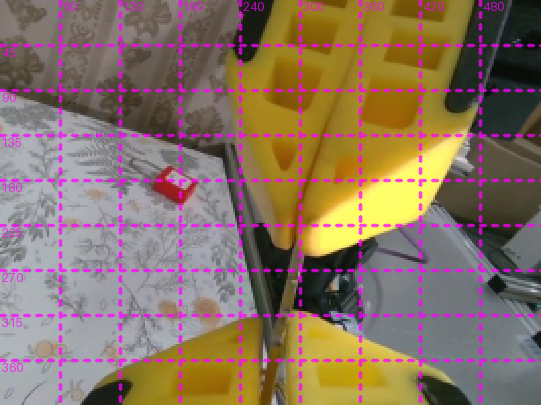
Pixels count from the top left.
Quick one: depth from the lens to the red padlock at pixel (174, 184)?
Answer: Seen from the camera, the red padlock at pixel (174, 184) lies at a depth of 492 millimeters.
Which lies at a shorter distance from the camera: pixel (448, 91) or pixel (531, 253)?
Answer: Of pixel (448, 91) and pixel (531, 253), nearest the camera position is pixel (448, 91).
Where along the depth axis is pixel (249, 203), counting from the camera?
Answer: Pixel (249, 203) appears at a camera distance of 576 millimeters.
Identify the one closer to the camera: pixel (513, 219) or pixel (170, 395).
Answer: Comparing how far pixel (513, 219) and pixel (170, 395) are from the camera, the nearer is pixel (170, 395).
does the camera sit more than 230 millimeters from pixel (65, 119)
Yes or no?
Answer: Yes.
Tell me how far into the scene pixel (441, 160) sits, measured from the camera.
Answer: Pixel (441, 160) appears at a camera distance of 75 millimeters.
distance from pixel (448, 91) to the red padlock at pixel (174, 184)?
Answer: A straight line from pixel (448, 91) to the red padlock at pixel (174, 184) would be 447 millimeters long.
